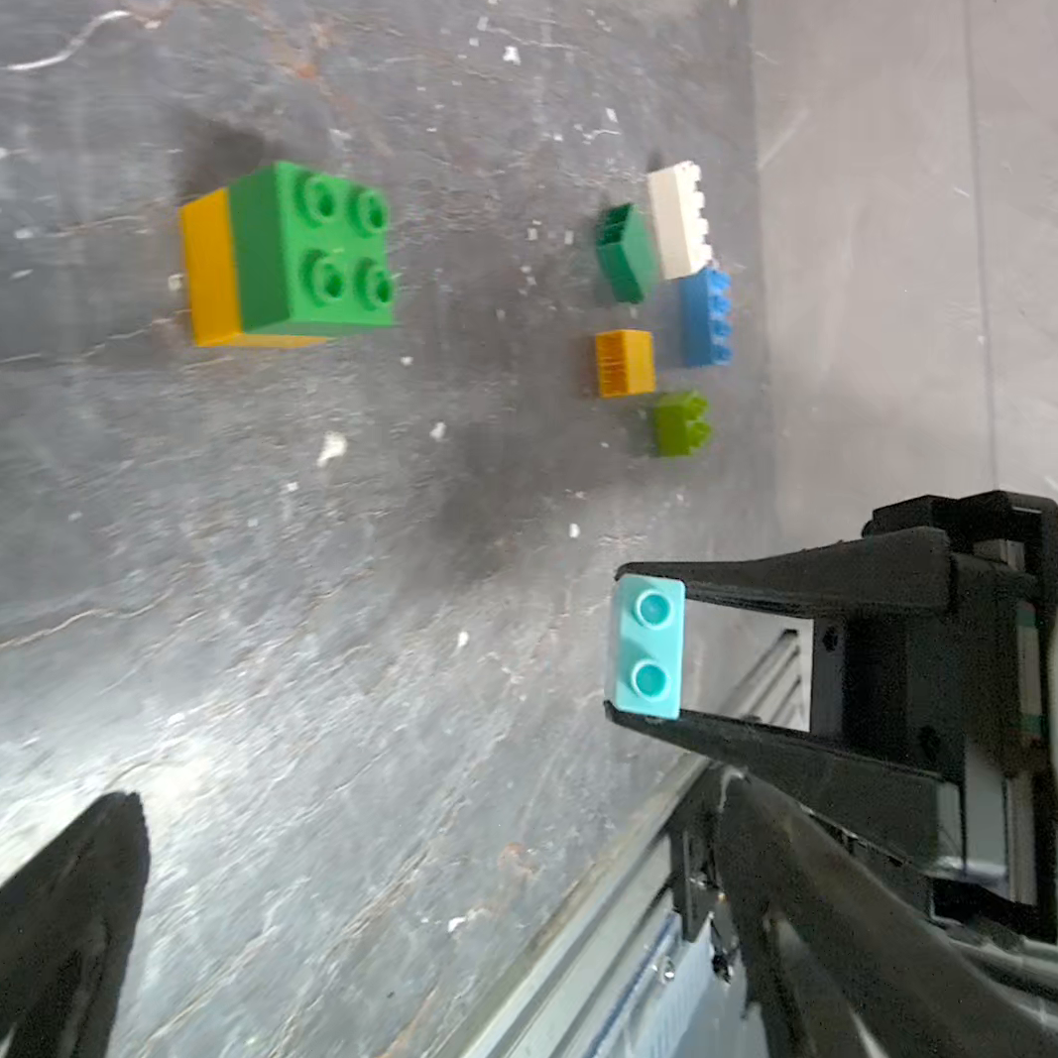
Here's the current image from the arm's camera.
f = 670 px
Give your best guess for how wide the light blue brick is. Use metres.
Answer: 0.018 meters
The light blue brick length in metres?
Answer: 0.033 meters
